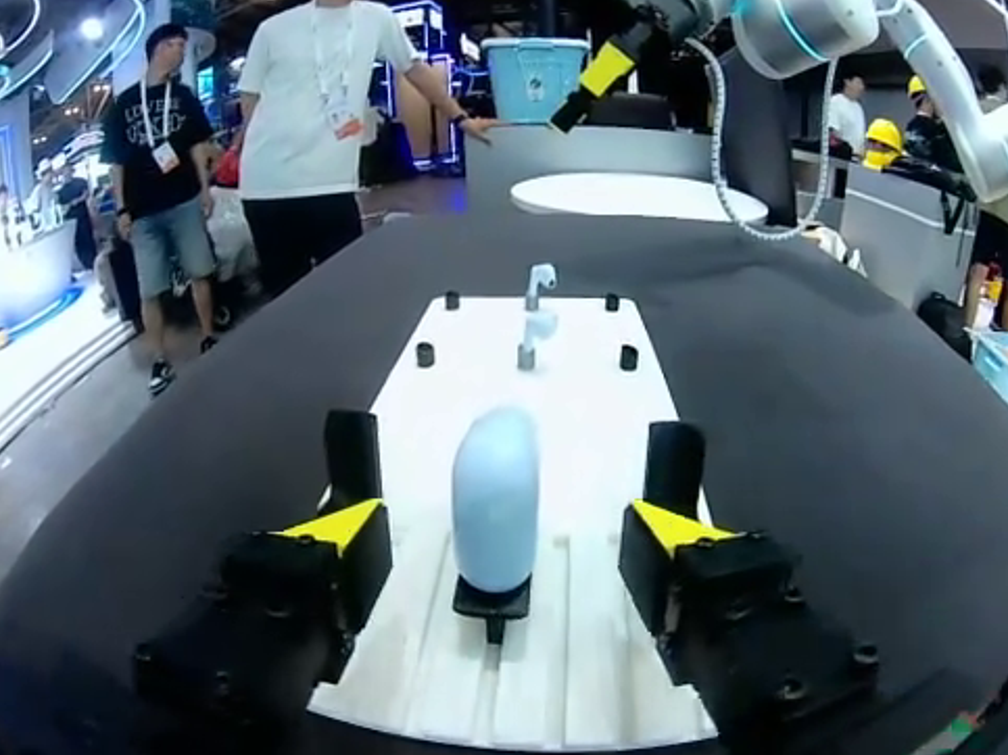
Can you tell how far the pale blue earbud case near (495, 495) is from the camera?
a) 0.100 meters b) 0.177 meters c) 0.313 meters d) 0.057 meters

a

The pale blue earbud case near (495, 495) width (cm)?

2.1 centimeters

